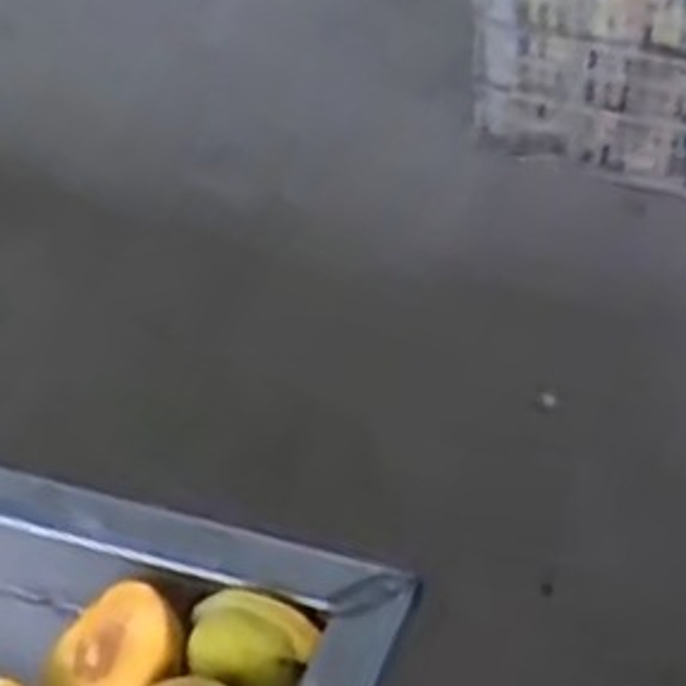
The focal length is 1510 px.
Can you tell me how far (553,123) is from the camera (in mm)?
1509

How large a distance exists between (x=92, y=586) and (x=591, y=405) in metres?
0.73

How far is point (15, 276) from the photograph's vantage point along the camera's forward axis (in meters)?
1.47

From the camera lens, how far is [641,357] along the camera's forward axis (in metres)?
1.33

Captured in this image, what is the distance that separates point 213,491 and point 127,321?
0.18m

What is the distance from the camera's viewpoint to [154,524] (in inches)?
25.36

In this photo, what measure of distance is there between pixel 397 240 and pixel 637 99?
0.31 metres

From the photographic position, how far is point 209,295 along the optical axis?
4.520 ft

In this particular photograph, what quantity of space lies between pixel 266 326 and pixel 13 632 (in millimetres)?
691

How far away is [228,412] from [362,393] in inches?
5.04

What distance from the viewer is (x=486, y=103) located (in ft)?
4.99

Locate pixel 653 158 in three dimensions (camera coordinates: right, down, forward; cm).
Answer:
(30.6, -18.1, 147.9)

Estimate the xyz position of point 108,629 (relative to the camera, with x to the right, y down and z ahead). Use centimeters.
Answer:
(-9.5, 11.6, 61.2)

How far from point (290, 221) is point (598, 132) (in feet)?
1.38

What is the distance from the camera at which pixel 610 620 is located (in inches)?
46.11

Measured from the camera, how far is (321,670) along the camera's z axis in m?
0.57

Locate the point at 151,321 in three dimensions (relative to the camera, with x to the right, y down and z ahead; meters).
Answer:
(-0.175, -0.019, 1.403)

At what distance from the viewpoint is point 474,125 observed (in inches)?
60.57
